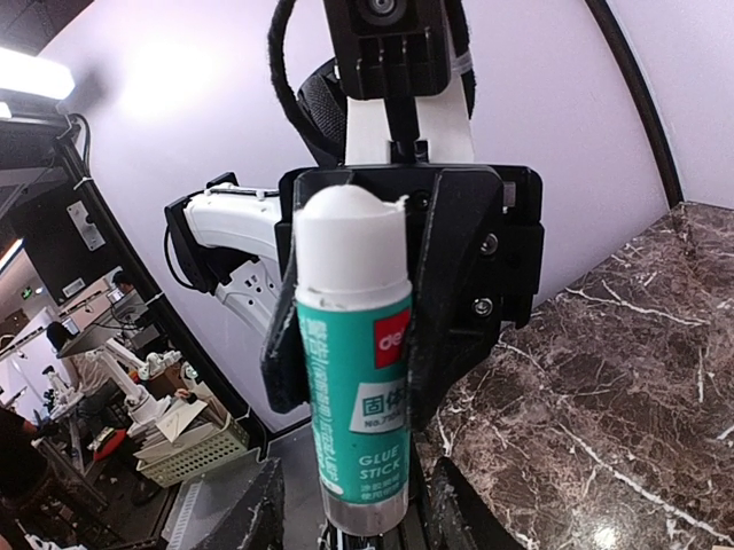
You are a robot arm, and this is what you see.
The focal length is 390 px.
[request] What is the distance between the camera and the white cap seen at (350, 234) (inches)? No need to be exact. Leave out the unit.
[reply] 3
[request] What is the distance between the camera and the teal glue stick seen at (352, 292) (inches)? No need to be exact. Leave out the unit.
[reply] 3
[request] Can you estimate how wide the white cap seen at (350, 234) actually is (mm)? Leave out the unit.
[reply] 20
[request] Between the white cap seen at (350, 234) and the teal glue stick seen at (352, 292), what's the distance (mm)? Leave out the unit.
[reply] 10
